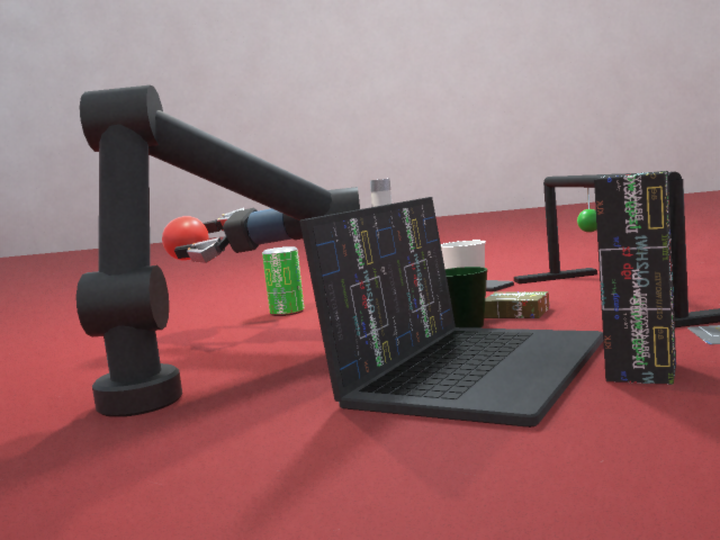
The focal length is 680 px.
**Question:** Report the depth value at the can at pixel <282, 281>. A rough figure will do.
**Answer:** Approximately 124 centimeters.

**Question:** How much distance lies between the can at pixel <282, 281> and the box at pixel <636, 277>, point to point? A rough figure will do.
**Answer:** The distance is about 70 centimeters.

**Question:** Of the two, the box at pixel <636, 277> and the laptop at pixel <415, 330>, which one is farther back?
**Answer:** The laptop lies farther out.

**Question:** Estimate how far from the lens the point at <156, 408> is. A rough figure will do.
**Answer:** 76 centimeters, roughly.

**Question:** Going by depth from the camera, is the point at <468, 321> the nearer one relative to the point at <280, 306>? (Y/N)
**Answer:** Y

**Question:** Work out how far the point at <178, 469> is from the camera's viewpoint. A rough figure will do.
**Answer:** I'd say 59 centimeters.

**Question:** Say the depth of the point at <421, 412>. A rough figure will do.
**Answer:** It's roughly 65 centimeters from the lens.

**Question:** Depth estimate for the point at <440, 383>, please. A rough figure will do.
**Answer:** It's roughly 72 centimeters from the lens.

